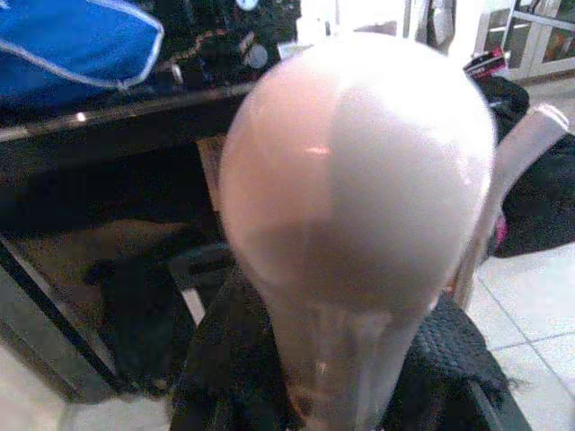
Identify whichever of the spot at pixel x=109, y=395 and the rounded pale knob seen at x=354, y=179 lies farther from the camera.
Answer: The spot at pixel x=109, y=395
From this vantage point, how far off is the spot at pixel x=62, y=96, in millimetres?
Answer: 490 mm
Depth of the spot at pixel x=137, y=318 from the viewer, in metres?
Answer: 0.843 m
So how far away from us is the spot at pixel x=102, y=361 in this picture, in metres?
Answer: 0.856 m
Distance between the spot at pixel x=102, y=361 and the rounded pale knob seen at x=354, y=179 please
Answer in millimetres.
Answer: 978 mm
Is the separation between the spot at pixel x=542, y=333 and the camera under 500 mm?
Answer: No
